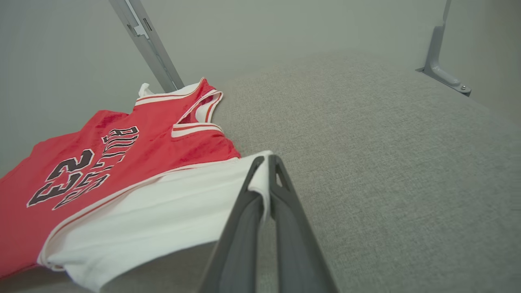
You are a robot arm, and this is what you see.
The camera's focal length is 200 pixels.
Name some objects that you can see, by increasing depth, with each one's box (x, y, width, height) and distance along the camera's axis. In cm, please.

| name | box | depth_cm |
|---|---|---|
| gray metal bracket | [109, 0, 75, 92] | 58.0 |
| gray metal bracket | [416, 0, 55, 96] | 80.3 |

